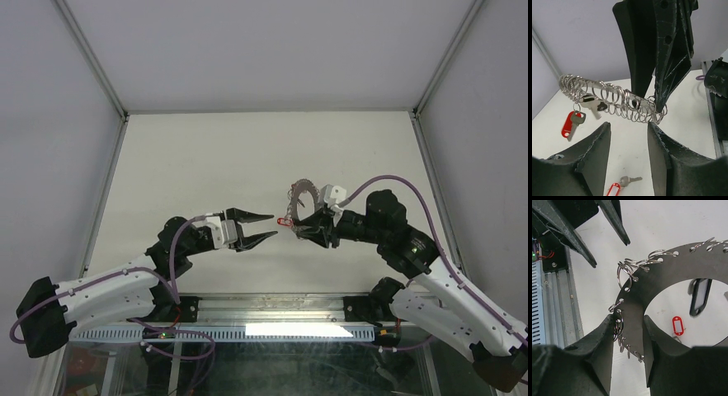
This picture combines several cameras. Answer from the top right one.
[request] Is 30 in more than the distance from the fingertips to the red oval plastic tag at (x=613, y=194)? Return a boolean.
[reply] True
